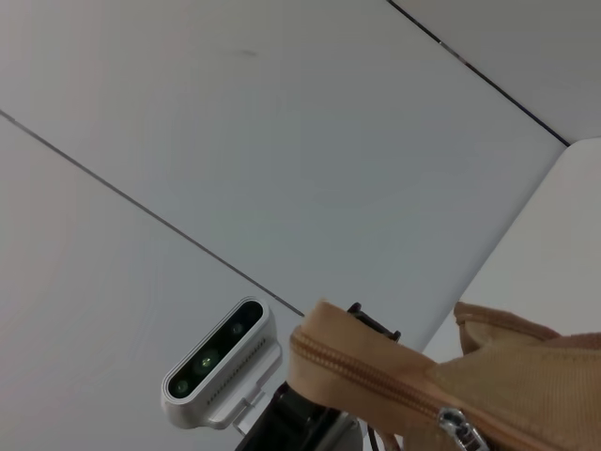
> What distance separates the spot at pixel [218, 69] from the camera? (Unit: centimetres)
70.7
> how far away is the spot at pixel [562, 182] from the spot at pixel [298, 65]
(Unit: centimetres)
36.8
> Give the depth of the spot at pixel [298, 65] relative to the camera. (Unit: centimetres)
72.2
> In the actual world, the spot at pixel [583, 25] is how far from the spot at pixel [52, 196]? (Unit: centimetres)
62.8
